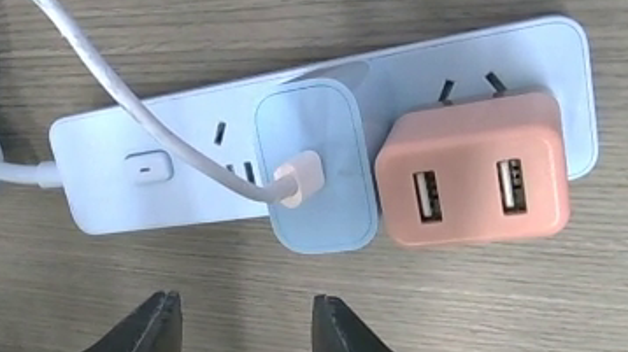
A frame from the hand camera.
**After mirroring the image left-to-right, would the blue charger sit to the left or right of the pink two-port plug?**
Right.

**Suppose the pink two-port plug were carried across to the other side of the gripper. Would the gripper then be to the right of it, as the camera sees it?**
Yes.

